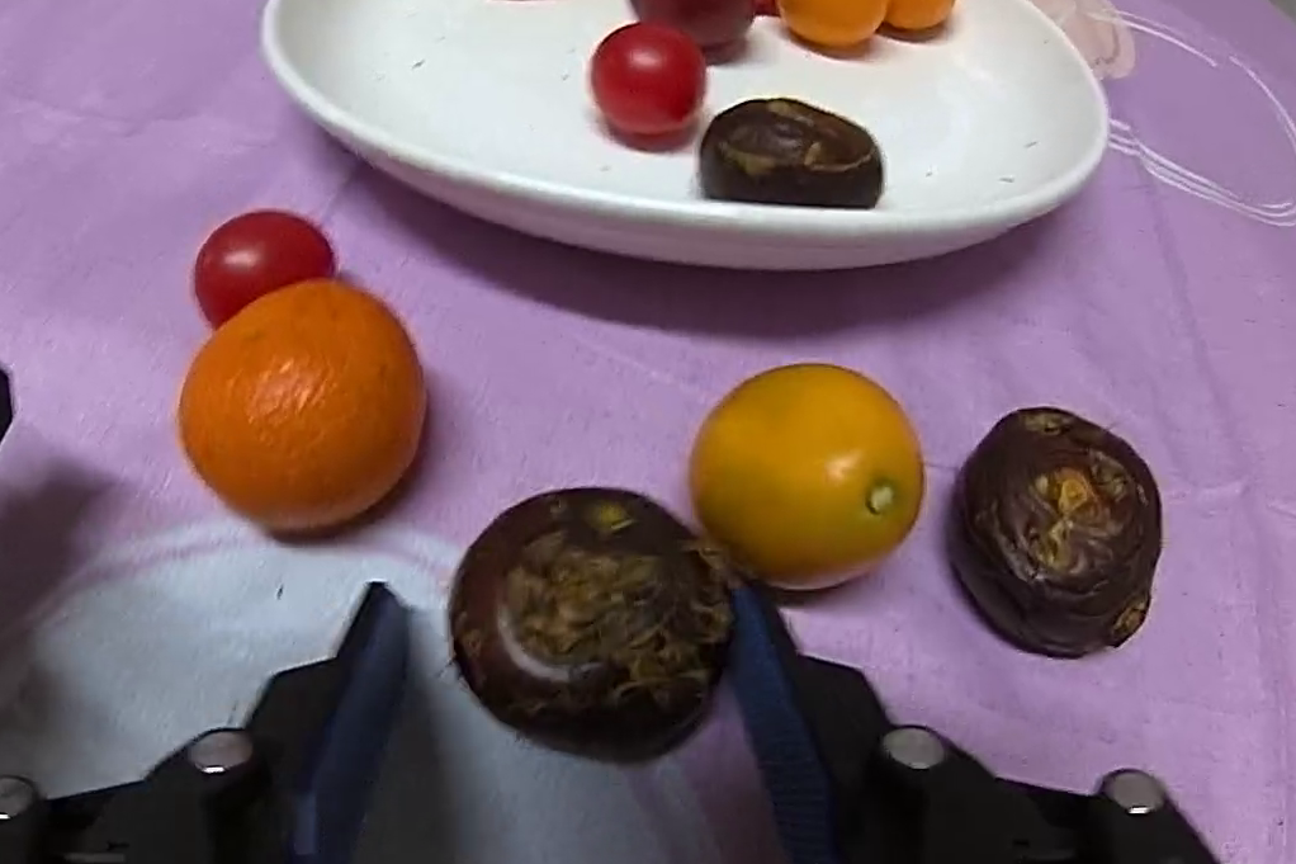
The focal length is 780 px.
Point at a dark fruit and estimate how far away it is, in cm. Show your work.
Pixel: (591, 613)
Endpoints: (453, 586), (724, 652)
Size in pixels = √((724 - 453)² + (652 - 586)²) = 279 px
True size ≈ 4.1 cm
Distance = focal length · true size / size in pixels = 780 · 4.1 / 279 = 11.5 cm
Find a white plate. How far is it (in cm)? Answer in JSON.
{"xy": [450, 85], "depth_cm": 21.3}
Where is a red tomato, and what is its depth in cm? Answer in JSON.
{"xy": [260, 251], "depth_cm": 14.6}
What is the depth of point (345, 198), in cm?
19.0
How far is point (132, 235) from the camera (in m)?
0.184
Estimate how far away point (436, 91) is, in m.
0.210
